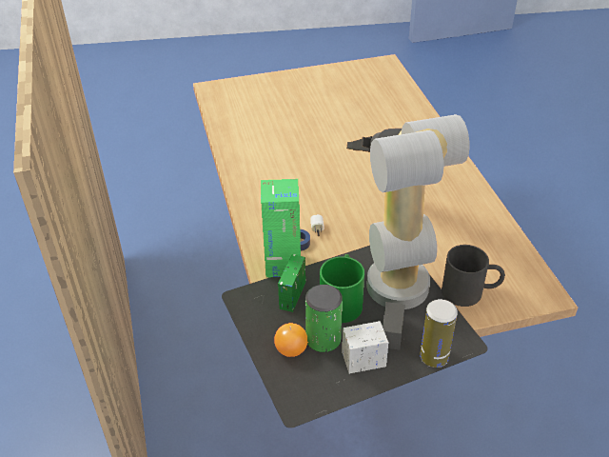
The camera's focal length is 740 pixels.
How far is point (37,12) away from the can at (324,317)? 0.75 m
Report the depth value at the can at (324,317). 1.32 m
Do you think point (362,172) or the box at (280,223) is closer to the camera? the box at (280,223)
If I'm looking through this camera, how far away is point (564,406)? 2.04 m
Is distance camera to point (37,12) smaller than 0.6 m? no
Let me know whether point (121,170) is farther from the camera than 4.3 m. no
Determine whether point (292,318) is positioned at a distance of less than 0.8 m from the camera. no
